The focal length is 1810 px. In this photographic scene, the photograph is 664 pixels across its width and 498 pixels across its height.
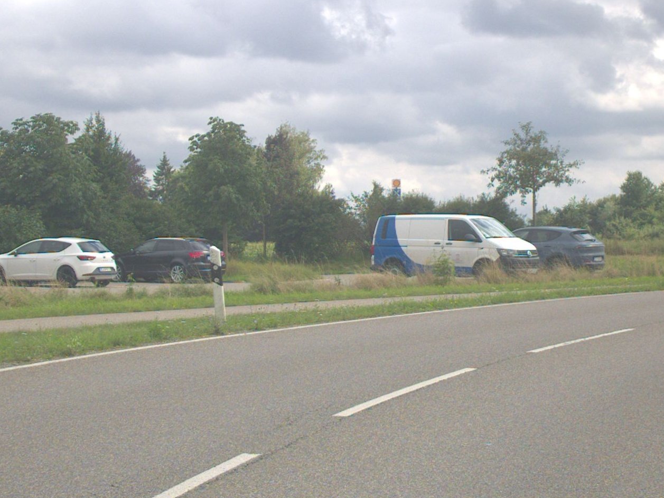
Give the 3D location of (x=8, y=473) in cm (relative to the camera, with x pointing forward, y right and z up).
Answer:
(1003, -179, -124)

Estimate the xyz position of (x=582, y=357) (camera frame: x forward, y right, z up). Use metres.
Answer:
(17.95, 2.48, -1.07)

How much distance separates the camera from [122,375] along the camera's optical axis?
15614 mm

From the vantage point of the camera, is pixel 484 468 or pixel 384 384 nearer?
pixel 484 468

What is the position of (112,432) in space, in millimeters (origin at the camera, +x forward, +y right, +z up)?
(11935, -1450, -1201)

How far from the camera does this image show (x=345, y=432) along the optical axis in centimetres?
1204

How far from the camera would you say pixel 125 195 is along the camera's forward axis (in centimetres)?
5975

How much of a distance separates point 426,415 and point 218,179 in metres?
47.4

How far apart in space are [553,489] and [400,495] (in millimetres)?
913

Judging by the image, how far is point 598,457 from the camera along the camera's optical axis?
11197 millimetres

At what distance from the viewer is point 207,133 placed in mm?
61001

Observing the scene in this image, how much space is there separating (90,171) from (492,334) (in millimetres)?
39342

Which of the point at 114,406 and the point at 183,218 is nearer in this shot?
the point at 114,406

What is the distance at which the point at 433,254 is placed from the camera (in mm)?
50285

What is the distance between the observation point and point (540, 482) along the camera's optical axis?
1019 centimetres

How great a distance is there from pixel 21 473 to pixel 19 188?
1941 inches

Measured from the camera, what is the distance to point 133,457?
10862 mm

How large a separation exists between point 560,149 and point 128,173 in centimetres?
1739

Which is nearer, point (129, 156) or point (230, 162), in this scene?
point (230, 162)

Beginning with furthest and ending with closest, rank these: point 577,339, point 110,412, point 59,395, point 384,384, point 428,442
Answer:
point 577,339
point 384,384
point 59,395
point 110,412
point 428,442

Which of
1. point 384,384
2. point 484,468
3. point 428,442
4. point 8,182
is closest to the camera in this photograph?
point 484,468

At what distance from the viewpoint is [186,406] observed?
13.5 m

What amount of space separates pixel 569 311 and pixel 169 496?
1663 cm
